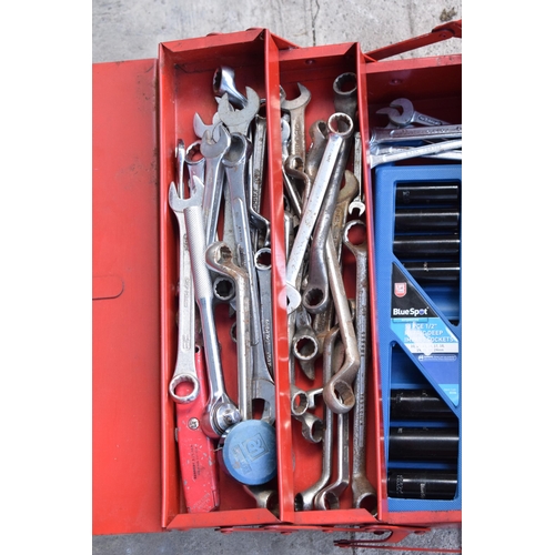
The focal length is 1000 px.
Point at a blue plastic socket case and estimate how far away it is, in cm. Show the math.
Position in the image: (421, 311)
Opposite edges: (417, 168), (424, 507)
Apparent span = √((424 − 417)² + (507 − 168)²) = 339 px
True span ≈ 33.0 cm
Distance from the camera = focal length × true span ÷ apparent span = 1000 × 33.0 ÷ 339 = 97.3 cm
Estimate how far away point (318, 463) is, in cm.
95.7
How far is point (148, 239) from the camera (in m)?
0.964
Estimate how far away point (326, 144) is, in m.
0.986
